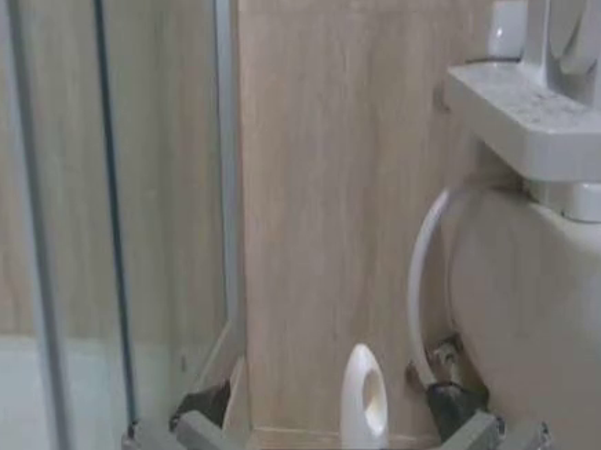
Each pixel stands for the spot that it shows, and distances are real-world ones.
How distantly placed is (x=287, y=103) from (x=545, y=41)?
38.6 cm

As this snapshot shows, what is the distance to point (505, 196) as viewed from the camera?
0.507 m

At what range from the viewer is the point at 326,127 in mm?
735

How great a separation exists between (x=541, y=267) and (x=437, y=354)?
328 mm

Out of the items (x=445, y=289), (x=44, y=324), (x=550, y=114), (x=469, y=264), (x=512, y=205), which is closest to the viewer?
(x=550, y=114)

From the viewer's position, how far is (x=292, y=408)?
2.519 feet

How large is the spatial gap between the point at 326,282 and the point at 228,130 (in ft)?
0.817

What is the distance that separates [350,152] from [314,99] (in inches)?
3.38

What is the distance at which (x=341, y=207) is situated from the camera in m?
0.739

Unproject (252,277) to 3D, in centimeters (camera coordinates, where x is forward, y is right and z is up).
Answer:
(76.2, -8.1, -6.7)

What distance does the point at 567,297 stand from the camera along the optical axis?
38.0 cm

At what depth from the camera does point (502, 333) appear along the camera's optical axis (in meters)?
0.508

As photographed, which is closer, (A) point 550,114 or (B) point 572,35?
(A) point 550,114

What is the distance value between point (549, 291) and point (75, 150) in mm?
432

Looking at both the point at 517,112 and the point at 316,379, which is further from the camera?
the point at 316,379

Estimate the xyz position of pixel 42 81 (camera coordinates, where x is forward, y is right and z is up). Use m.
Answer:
(0.367, -0.207, 0.086)

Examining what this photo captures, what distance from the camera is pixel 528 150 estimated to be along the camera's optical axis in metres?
0.290

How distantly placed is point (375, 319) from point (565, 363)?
386 mm

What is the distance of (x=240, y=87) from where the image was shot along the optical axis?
0.749 metres

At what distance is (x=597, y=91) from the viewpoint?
0.430 metres

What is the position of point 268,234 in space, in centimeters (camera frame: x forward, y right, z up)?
(75.5, -5.4, -1.2)

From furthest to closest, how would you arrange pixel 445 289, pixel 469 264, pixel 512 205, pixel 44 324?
pixel 445 289
pixel 469 264
pixel 512 205
pixel 44 324

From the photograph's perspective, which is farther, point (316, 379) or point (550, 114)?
point (316, 379)
